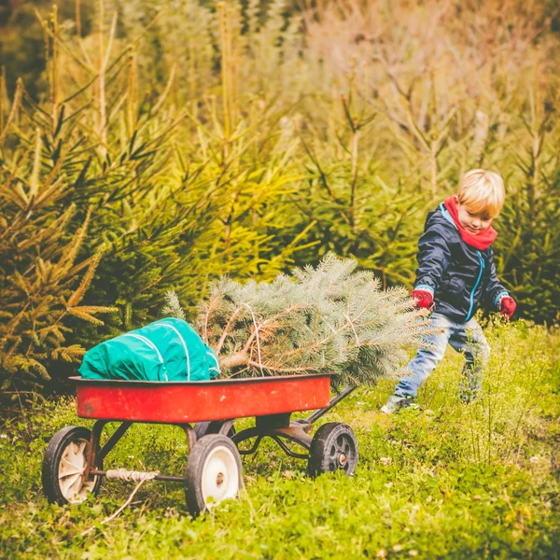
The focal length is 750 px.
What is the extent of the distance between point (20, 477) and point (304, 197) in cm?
442

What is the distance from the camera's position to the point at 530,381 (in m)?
5.01

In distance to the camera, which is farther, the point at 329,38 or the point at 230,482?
the point at 329,38

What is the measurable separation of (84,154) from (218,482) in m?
3.65

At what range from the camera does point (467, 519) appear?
3223 millimetres

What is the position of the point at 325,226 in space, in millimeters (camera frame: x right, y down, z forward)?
(458, -543, 7590)

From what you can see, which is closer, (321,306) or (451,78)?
(321,306)

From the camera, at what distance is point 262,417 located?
161 inches

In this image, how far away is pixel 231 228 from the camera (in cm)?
682

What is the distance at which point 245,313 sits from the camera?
4.11m

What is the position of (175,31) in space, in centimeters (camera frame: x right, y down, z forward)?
(-220, -522, 1573)

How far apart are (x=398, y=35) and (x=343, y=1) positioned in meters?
1.89

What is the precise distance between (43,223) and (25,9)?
697 inches

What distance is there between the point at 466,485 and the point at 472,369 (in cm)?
92

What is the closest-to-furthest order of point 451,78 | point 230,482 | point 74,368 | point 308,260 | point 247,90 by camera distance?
point 230,482, point 74,368, point 308,260, point 247,90, point 451,78

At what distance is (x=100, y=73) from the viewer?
6.50m

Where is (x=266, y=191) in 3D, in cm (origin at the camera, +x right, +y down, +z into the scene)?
(-12, -79, 675)

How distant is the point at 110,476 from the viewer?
358cm

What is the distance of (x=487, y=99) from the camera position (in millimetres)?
12023

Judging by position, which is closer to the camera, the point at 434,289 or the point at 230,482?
the point at 230,482

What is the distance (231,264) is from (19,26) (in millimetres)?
16698

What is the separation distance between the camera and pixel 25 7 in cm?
2078

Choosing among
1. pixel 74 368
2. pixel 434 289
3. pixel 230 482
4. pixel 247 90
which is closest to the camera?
pixel 230 482
